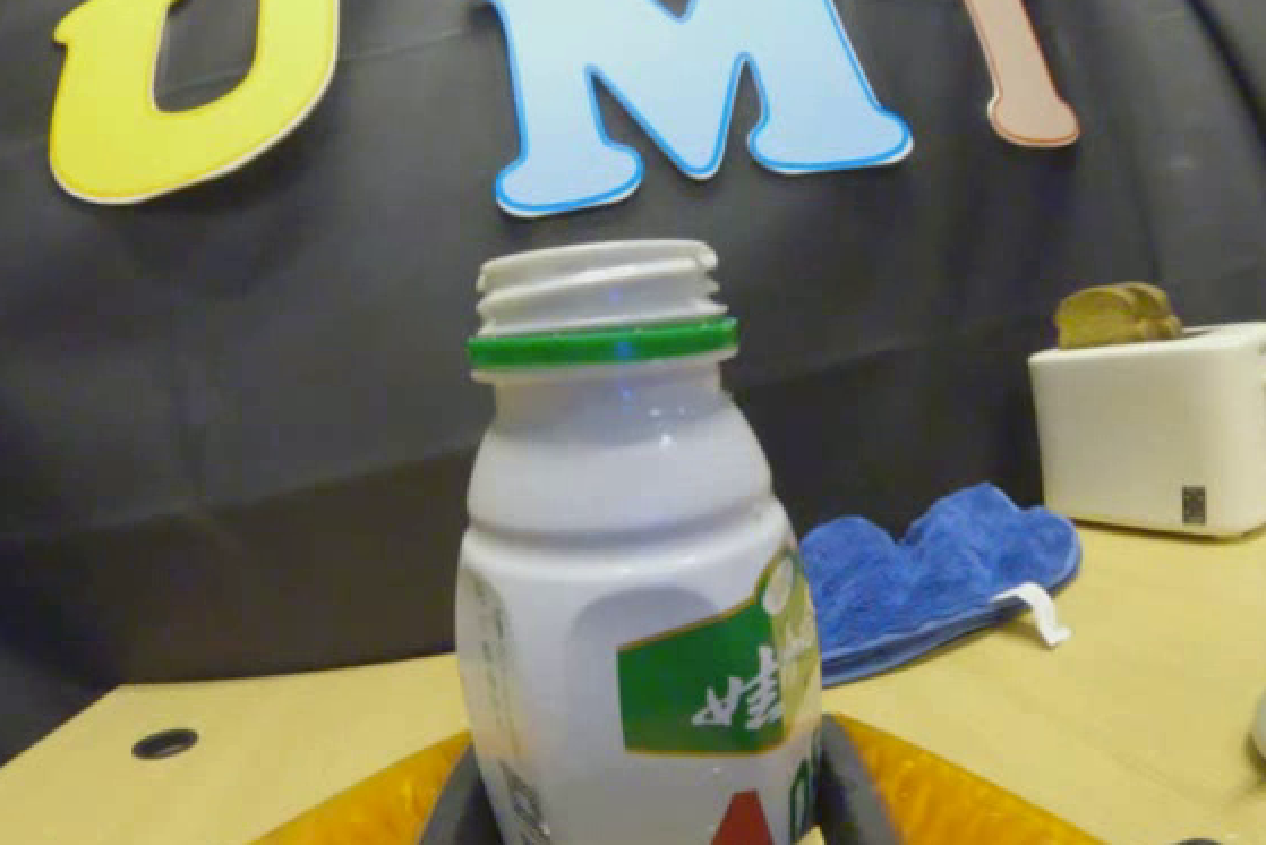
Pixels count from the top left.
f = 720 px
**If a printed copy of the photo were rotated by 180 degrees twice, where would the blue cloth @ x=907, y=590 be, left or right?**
right

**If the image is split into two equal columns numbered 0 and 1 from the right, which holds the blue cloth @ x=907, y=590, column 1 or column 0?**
column 0

